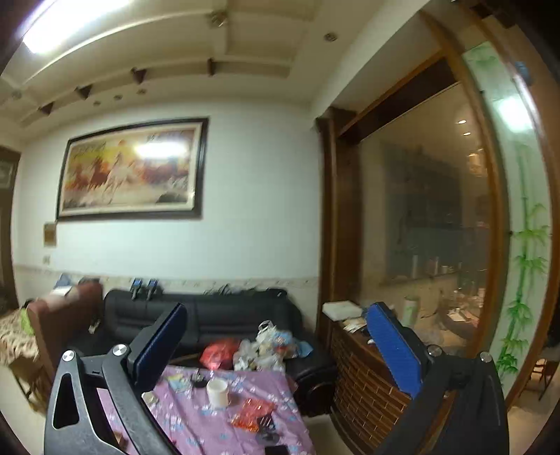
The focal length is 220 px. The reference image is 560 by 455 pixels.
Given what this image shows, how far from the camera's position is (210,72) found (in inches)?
57.47

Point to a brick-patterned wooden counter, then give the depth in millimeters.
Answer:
(364, 389), 961 millimeters

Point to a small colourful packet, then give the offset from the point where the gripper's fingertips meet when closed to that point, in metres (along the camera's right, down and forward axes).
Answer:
[179, 382], offset (-0.452, 0.615, 0.640)

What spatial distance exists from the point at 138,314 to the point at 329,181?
2022 mm

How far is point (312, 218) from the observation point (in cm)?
212.4

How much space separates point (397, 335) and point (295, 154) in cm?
221.1

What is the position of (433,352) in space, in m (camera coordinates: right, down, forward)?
(0.062, 0.044, 0.060)

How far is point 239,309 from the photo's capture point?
176.3 centimetres

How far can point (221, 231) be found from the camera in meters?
1.940

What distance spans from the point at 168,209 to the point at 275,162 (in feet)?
3.730

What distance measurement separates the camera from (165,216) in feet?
5.953

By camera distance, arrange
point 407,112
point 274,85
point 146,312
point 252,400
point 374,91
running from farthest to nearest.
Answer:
point 274,85
point 146,312
point 374,91
point 407,112
point 252,400

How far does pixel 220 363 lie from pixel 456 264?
1.568m

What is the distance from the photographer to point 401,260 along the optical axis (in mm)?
1145

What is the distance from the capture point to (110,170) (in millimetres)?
1649

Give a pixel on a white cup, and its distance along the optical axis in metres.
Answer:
(217, 392), 0.647 metres

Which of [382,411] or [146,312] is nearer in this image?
[382,411]

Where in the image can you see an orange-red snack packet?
[254,413]

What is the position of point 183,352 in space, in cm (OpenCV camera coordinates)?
(-74.2, 88.9, 145.4)

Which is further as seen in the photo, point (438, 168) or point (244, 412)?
point (438, 168)

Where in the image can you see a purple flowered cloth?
(196,420)

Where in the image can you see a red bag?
(221, 352)

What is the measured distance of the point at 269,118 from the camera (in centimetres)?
201.5
